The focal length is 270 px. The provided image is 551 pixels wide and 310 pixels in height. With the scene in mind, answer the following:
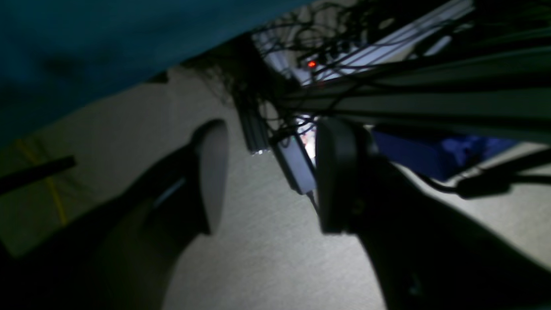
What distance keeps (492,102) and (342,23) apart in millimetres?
734

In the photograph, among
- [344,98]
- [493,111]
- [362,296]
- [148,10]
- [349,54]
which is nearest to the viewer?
[148,10]

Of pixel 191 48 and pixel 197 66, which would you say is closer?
pixel 191 48

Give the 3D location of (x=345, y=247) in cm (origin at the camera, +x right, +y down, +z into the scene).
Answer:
(27.8, 36.6, 104.8)

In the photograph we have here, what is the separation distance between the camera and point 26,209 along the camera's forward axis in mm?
897

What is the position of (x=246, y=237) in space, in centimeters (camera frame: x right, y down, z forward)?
(-10.6, 30.2, 97.5)

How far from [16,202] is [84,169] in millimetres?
254

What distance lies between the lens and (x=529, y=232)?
1.15m

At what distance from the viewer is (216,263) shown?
38.43 inches

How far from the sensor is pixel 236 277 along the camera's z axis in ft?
3.27

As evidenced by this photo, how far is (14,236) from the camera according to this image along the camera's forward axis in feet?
2.97

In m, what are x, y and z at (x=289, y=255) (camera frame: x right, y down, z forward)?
(0.053, 0.381, 1.015)

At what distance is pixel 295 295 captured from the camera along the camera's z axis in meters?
1.05

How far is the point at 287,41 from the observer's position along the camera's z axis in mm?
813

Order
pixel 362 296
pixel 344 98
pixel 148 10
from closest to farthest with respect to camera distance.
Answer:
pixel 148 10, pixel 344 98, pixel 362 296

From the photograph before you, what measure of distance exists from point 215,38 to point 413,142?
0.692 ft

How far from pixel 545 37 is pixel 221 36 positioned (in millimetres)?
184

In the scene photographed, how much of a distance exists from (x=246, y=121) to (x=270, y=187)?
245 millimetres

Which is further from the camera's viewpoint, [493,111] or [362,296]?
[362,296]

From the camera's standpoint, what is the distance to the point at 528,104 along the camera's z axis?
0.16 m

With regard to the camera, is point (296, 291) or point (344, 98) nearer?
point (344, 98)

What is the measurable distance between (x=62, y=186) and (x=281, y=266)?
0.80 metres

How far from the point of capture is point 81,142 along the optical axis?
87.7 cm
